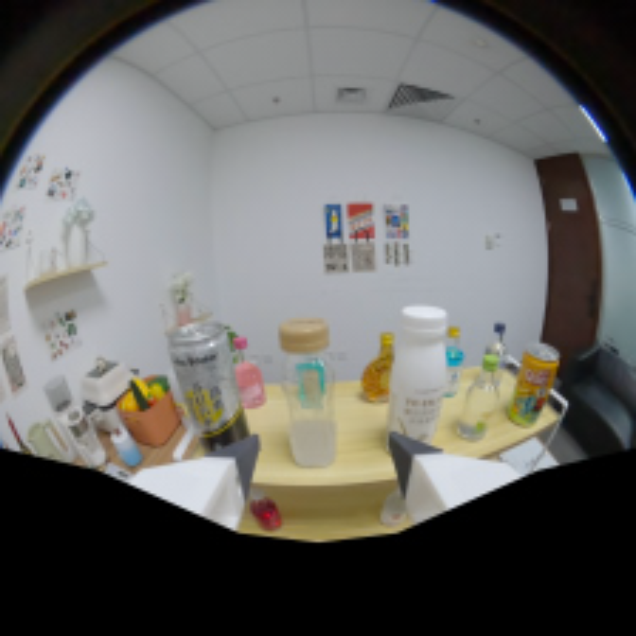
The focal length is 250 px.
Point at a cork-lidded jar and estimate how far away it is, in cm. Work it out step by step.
Position in the image: (308, 393)
Edge pixels: (285, 394), (333, 391)
Apparent span = √((333 - 285)² + (394 - 391)²) = 48 px
True span ≈ 3.9 cm
Depth = focal length · true span / apparent span = 250 · 3.9 / 48 = 20.3 cm
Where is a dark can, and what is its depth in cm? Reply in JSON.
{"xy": [200, 387], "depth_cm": 18.1}
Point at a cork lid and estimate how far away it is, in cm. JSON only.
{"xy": [305, 336], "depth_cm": 17.8}
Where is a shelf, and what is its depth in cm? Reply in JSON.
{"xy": [342, 475], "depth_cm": 20.2}
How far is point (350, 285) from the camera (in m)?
2.000
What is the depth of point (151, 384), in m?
0.678
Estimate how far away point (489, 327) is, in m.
2.065
